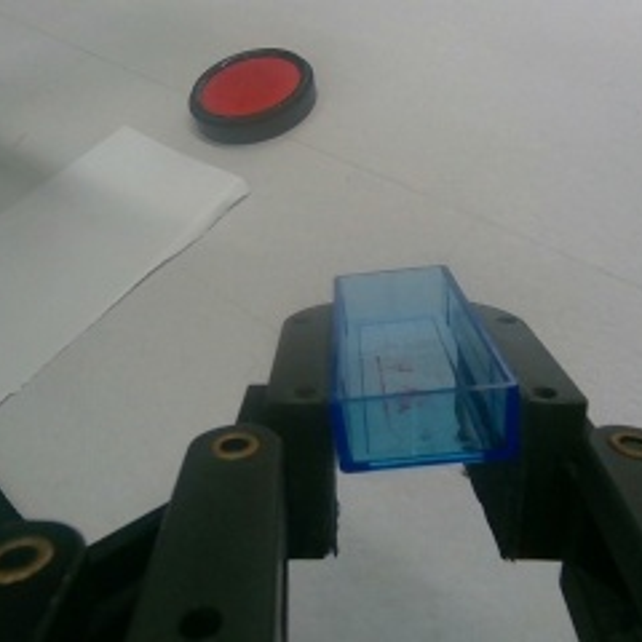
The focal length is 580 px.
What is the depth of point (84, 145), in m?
0.325
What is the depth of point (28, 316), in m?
0.256
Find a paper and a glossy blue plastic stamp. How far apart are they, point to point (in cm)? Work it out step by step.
Paper: at (6, 298), depth ≈ 26.4 cm
Glossy blue plastic stamp: at (421, 399), depth ≈ 7.6 cm
Gap in the image plane ≈ 16.6 cm
Depth gap = 26.4 - 7.6 = 18.8 cm
Distance = √(gap in the image plane² + depth gap²) = √(16.6² + 18.8²) = 25.1 cm
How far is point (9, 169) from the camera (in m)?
0.324
